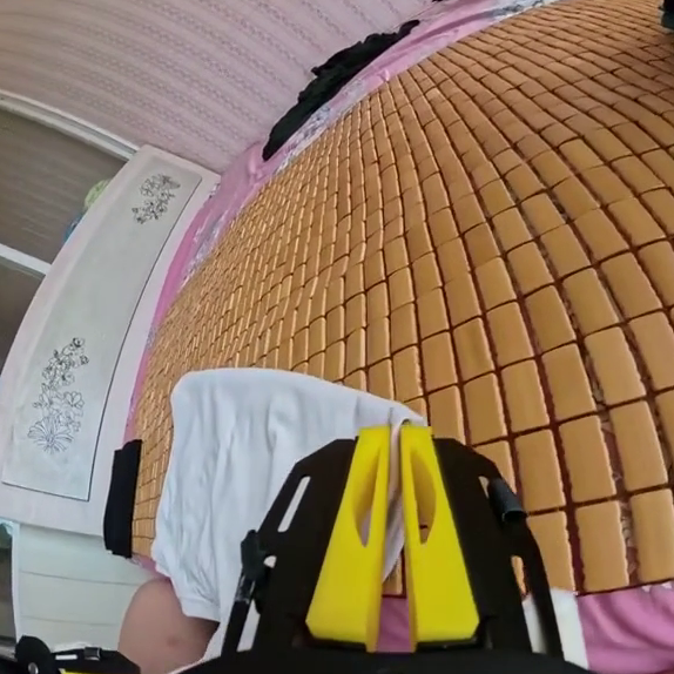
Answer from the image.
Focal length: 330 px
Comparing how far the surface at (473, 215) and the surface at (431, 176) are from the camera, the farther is the surface at (431, 176).
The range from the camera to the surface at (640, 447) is 10.2 centimetres.
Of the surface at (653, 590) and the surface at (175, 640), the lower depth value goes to the surface at (653, 590).
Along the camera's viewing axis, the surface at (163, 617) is 38.3 centimetres out.
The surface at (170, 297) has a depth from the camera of 130.7 centimetres.
